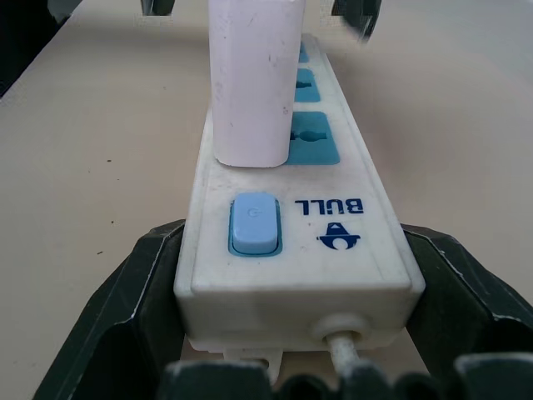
The estimated width of the small blue switch at (x=254, y=212) is 11 mm.
